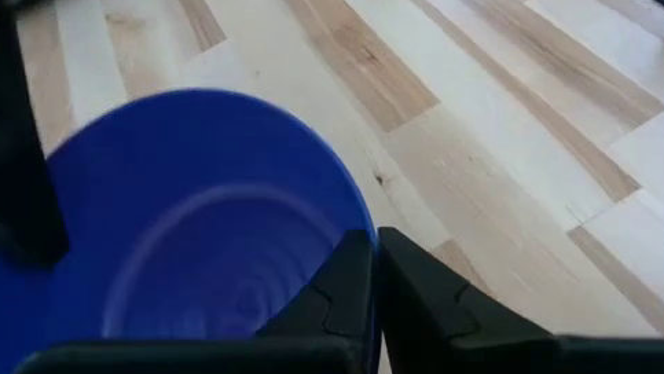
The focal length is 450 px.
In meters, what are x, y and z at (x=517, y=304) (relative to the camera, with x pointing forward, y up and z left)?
(0.195, -0.051, -0.081)

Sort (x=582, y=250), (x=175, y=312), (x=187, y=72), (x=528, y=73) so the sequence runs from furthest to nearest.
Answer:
(x=187, y=72), (x=528, y=73), (x=582, y=250), (x=175, y=312)

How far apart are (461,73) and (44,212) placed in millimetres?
225

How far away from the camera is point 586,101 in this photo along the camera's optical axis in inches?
9.29

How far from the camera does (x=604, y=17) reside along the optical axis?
0.261 metres

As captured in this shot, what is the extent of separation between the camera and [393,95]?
0.892 ft

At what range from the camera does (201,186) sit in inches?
5.84

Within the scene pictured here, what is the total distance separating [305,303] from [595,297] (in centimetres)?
16.9

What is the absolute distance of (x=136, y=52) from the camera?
14.33 inches

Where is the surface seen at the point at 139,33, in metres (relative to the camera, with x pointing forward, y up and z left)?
(0.377, 0.132, 0.165)

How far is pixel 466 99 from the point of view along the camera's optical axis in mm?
257

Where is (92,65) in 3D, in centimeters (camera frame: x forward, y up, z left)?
(37.2, 10.3, 20.2)

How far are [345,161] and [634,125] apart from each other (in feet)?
0.495

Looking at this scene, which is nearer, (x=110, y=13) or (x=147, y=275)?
(x=147, y=275)

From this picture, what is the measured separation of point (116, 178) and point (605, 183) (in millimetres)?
212

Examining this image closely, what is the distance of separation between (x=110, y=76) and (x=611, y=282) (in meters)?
0.366

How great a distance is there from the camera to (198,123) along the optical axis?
0.138 m

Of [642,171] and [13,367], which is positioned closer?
[13,367]

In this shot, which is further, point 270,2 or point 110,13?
point 110,13

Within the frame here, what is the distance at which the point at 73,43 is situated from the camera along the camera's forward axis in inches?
15.59

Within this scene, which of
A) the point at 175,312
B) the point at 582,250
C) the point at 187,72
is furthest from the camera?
the point at 187,72

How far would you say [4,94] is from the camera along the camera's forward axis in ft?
0.421

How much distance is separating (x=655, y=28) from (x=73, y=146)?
29.7 centimetres
